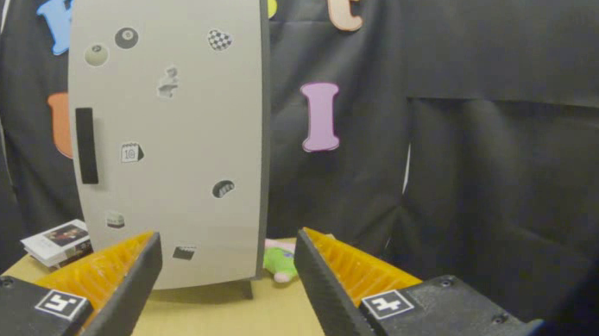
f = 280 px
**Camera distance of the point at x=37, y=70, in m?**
0.68 m

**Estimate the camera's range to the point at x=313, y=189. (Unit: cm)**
119 cm

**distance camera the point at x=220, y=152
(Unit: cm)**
50 cm

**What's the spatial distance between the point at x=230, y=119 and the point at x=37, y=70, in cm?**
100 cm

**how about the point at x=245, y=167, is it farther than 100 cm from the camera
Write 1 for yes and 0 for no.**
0

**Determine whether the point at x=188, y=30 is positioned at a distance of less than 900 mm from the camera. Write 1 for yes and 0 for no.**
1

